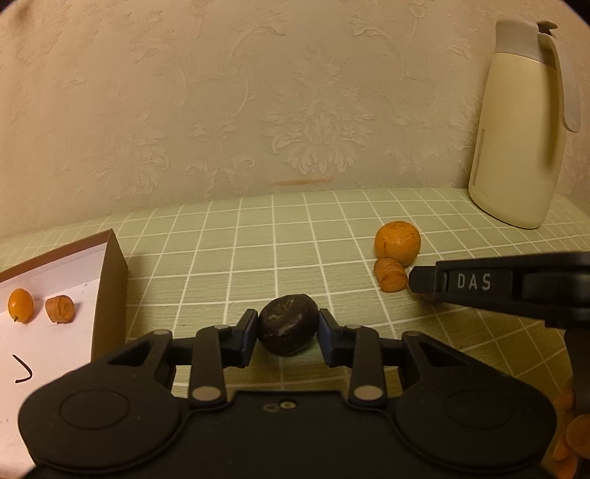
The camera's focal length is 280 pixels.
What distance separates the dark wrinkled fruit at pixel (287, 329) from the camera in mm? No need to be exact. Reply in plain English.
The depth at the dark wrinkled fruit at pixel (287, 329) is 133 millimetres.

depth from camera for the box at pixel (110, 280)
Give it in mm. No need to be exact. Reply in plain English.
The z-distance from the camera to the box at pixel (110, 280) is 170 millimetres.

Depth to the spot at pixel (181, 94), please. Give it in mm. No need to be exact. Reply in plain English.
Along the camera's viewing axis, the spot at pixel (181, 94) is 275 millimetres out.

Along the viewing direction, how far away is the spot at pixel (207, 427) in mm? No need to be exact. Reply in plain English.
In camera coordinates, the spot at pixel (207, 427) has a depth of 48 millimetres.

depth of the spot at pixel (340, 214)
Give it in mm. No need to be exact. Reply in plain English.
The spot at pixel (340, 214) appears at a camera distance of 290 millimetres.

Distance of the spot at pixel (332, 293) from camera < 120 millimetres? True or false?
false

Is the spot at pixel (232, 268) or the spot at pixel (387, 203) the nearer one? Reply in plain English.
Checking the spot at pixel (232, 268) against the spot at pixel (387, 203), the one with less depth is the spot at pixel (232, 268).

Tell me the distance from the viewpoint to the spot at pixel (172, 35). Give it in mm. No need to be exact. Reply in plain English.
Relative to the camera, the spot at pixel (172, 35) sits at a depth of 227 millimetres.

